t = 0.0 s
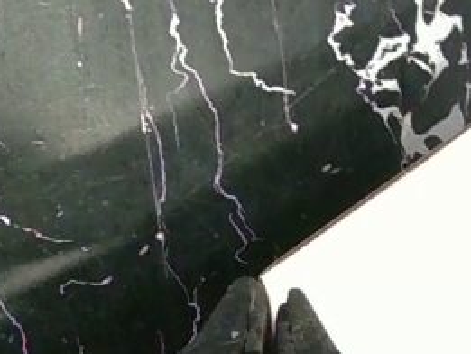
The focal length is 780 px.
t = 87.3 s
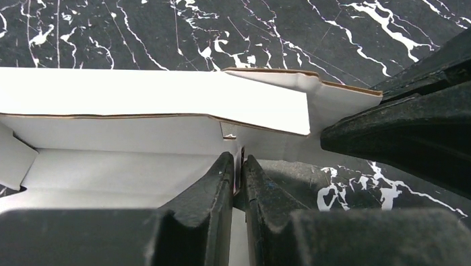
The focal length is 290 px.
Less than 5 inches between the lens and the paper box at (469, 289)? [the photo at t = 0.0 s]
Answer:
no
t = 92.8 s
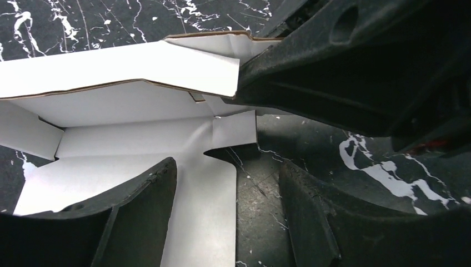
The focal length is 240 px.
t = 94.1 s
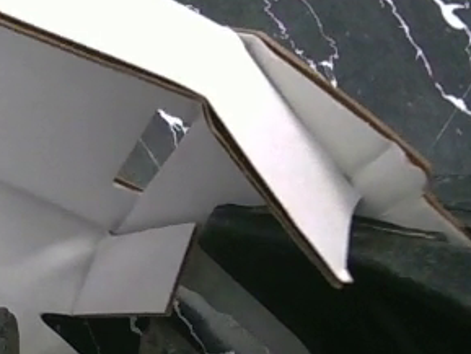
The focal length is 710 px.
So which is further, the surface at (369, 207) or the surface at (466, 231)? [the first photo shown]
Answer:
the surface at (466, 231)
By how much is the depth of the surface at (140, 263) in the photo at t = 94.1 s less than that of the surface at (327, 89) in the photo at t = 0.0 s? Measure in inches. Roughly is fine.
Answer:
3 inches
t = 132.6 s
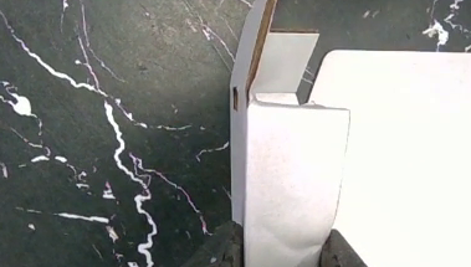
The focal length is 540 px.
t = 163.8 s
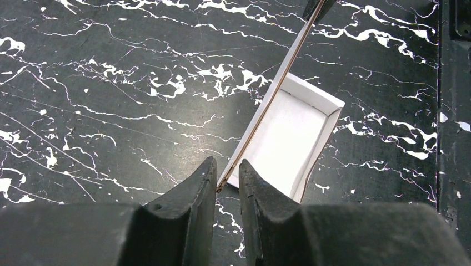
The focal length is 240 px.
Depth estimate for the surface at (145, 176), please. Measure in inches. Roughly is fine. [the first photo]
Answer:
about 8 inches
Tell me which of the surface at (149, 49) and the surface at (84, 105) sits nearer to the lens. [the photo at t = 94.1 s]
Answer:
the surface at (149, 49)
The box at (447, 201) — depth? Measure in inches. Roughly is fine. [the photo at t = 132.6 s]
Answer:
about 8 inches
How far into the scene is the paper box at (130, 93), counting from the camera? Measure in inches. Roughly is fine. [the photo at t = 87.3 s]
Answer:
about 4 inches
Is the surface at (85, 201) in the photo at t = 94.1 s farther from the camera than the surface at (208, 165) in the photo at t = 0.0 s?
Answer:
no
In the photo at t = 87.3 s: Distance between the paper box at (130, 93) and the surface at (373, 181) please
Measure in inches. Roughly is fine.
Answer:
about 6 inches
